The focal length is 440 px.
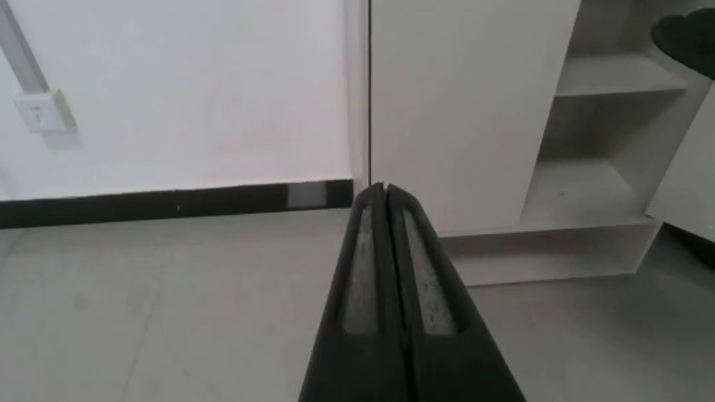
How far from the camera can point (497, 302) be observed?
2.166 ft

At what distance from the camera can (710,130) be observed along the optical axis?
1.737 feet

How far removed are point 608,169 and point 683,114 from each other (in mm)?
157

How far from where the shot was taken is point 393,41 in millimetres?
443

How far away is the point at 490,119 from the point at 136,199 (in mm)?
593

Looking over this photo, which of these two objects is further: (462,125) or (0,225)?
(0,225)

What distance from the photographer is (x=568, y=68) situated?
0.60 meters

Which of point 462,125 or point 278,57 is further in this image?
point 278,57

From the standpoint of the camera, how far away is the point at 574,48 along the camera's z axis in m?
0.67

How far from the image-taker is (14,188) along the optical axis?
72.8 cm

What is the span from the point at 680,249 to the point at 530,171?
394 mm

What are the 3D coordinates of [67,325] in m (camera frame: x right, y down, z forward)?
(-0.420, 0.180, 0.621)

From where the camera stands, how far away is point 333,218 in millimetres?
782

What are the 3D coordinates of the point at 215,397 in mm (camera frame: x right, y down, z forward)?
(-178, 246, 541)

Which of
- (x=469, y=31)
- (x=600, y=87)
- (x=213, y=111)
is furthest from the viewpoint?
(x=213, y=111)

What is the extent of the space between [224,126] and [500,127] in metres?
0.42

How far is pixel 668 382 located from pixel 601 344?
0.08 metres

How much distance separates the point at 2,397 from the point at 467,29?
0.71 metres

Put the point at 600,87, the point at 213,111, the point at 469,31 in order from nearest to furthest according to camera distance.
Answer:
the point at 469,31, the point at 600,87, the point at 213,111

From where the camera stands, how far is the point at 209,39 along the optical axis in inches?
25.07

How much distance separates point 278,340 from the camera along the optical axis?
60.5cm

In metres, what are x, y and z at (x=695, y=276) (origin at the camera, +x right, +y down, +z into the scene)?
(0.532, 0.120, 0.701)

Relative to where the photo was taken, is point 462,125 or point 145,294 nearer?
point 462,125
